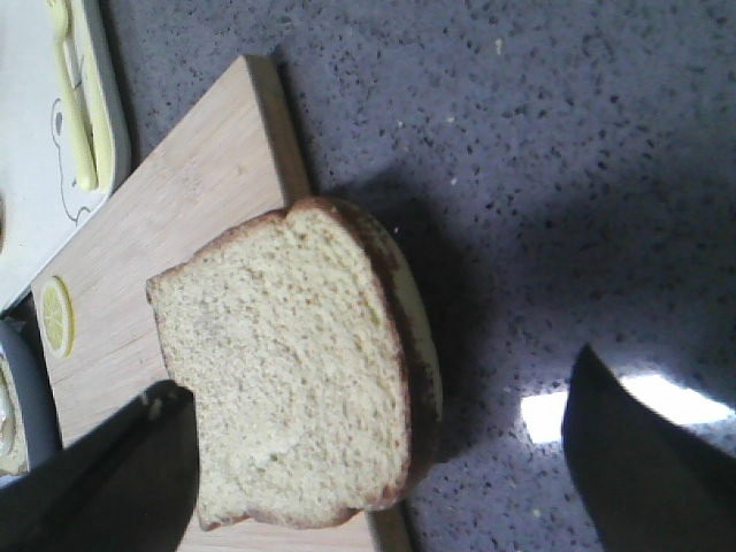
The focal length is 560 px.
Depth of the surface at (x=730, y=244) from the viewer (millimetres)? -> 133 mm
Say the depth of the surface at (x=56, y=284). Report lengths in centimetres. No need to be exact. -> 40 cm
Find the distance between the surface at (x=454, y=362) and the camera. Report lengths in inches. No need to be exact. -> 7 in
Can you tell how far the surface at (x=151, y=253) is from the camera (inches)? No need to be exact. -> 12 in
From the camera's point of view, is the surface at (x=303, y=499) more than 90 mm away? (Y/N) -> Y
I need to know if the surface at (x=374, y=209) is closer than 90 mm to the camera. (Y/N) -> N
